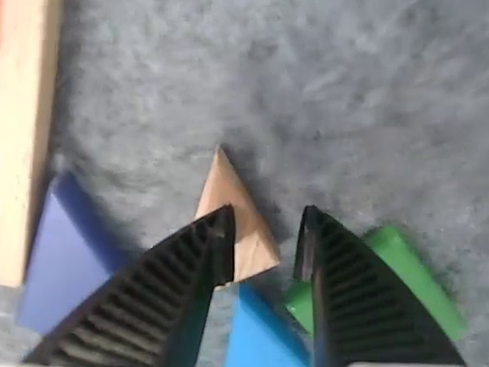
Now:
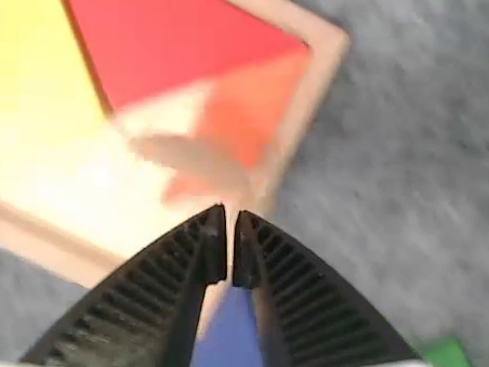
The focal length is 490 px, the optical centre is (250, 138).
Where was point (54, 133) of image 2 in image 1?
out of view
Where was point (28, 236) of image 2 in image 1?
out of view
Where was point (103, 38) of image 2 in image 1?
out of view
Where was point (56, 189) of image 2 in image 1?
out of view
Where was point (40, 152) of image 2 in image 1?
out of view
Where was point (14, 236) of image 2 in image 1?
out of view
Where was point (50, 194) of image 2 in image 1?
out of view
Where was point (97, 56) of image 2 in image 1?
out of view
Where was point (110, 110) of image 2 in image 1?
out of view
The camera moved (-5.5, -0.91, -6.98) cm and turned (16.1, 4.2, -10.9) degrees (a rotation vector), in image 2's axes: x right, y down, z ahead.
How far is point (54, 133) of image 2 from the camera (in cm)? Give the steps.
In image 1: out of view, so can't triangulate
Depth ≈ 17.3 cm
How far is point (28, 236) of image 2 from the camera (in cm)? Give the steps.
In image 1: out of view, so can't triangulate
Depth ≈ 17.5 cm
